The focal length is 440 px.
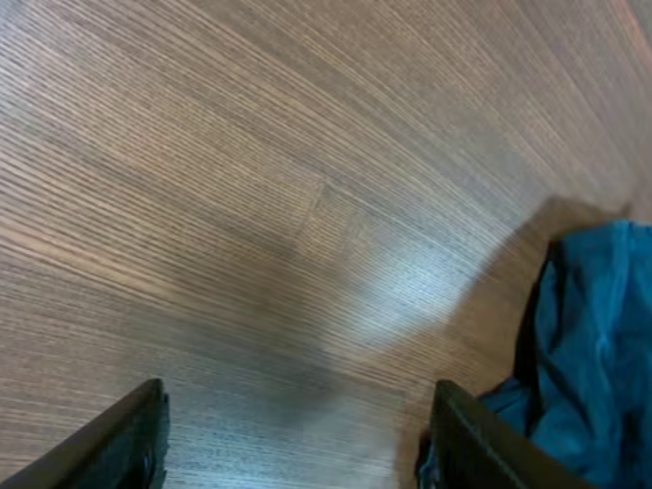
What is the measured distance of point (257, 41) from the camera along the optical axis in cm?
22.4

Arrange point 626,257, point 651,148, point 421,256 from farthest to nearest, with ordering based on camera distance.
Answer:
point 651,148 → point 626,257 → point 421,256

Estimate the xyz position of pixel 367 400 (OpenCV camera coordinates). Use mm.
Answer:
(29, 110, 312)

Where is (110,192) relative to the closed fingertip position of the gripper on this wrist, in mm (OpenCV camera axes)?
(-94, -58, 103)

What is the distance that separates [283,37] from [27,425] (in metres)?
0.228

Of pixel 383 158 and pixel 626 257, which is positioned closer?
pixel 383 158

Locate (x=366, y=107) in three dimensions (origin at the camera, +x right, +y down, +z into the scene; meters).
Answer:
(0.024, -0.082, 0.268)

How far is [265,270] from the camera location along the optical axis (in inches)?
9.83

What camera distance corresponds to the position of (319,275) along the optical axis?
27.0 cm

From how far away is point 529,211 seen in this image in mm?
374

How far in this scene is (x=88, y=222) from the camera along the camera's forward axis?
0.641 feet

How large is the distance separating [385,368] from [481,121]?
0.191 meters

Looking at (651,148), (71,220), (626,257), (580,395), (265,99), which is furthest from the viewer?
(651,148)

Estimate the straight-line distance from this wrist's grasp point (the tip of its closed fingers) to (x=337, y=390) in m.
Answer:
0.211

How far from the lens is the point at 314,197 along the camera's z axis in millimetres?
259

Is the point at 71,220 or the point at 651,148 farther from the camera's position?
the point at 651,148

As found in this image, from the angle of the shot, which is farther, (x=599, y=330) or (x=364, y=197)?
(x=599, y=330)

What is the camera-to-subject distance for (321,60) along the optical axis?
24.5 cm

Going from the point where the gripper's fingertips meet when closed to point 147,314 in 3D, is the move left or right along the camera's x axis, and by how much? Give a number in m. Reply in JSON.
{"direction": "left", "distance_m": 0.084}

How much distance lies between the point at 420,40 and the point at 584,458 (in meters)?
0.335

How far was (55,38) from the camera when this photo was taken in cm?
17.6

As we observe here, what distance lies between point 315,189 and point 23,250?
5.89 inches

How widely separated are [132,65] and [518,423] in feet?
1.223

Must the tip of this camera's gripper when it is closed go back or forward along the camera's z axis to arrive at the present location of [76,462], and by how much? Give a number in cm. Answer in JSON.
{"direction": "back", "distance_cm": 3.6}

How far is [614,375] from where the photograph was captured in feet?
1.238

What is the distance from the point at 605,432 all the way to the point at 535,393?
0.053 metres

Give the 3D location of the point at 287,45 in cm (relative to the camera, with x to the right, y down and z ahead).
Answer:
(-2.1, -10.6, 23.3)
